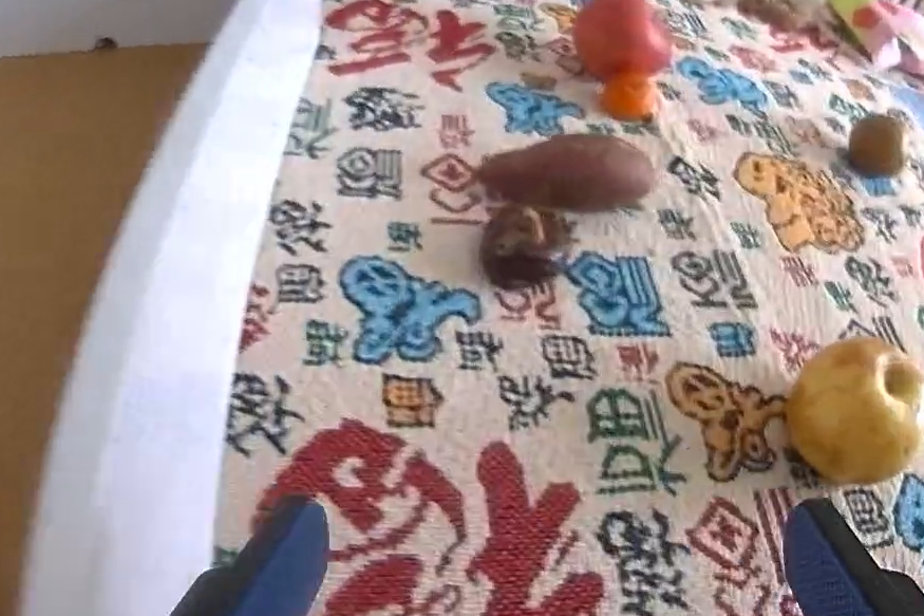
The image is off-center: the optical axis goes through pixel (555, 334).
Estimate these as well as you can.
Query: I need the 3D location of the yellow apple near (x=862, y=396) in the camera's coordinate frame (x right, y down, z forward). What is it in m?
Result: 0.123, 0.028, 0.237
